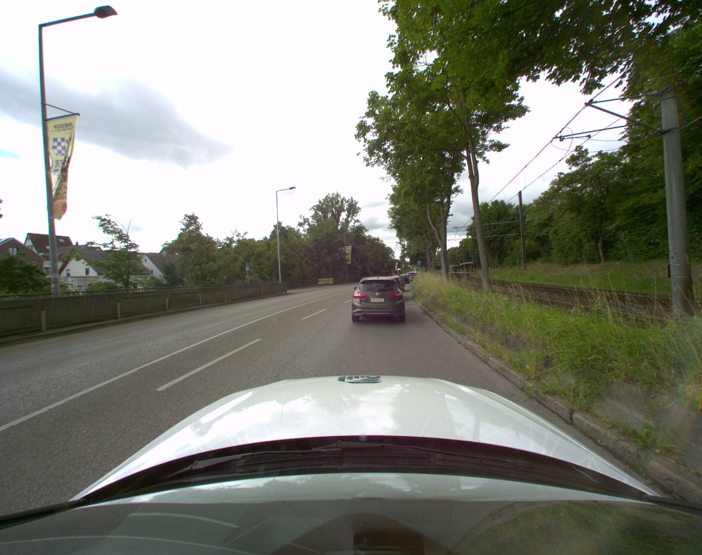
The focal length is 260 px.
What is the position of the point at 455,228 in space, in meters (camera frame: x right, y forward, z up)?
(13.45, 35.30, 6.37)

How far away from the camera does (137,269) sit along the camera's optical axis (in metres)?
18.7

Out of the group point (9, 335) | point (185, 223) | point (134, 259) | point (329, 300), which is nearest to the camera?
point (9, 335)

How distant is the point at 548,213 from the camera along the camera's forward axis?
31451 millimetres

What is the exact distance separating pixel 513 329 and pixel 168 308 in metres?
13.2

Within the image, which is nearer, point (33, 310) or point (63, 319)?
point (33, 310)

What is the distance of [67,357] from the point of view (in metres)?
5.34

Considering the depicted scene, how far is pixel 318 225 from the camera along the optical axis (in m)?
58.4

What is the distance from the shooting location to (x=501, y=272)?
4140cm

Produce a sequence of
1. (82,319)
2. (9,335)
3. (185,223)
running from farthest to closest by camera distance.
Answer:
(185,223) > (82,319) > (9,335)

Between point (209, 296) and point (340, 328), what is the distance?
10.2 metres

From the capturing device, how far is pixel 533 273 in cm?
2848

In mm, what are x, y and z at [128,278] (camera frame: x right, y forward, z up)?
(-16042, 18507, -215)

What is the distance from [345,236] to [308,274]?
57.2 ft

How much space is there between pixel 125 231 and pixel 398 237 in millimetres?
25571

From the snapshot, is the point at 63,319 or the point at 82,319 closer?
the point at 63,319

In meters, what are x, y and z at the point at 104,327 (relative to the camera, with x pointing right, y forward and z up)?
(-8.10, 8.48, -1.63)

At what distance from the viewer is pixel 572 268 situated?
25330 millimetres

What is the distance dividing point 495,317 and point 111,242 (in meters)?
24.5

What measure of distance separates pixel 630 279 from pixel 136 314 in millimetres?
25578

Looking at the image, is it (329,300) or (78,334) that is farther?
(329,300)

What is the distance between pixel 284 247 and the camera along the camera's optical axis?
37.8m

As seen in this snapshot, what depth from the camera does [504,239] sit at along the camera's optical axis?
44805 millimetres
